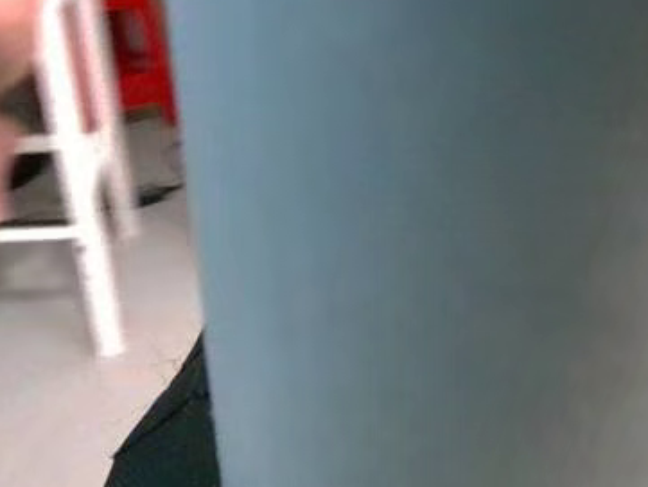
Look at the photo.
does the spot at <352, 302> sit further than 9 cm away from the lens No
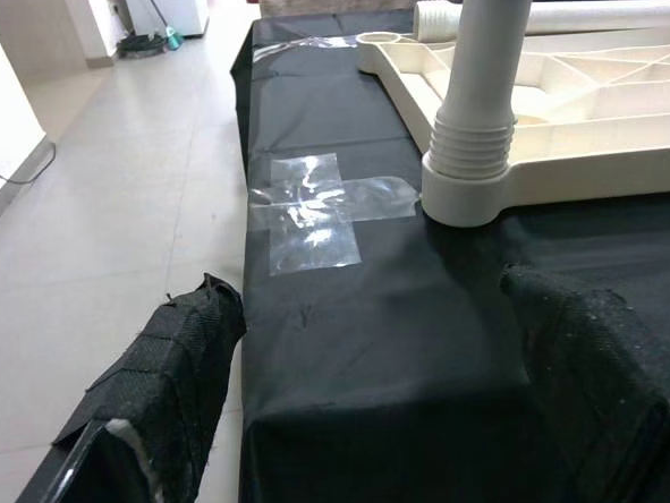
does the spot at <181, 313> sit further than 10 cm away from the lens No
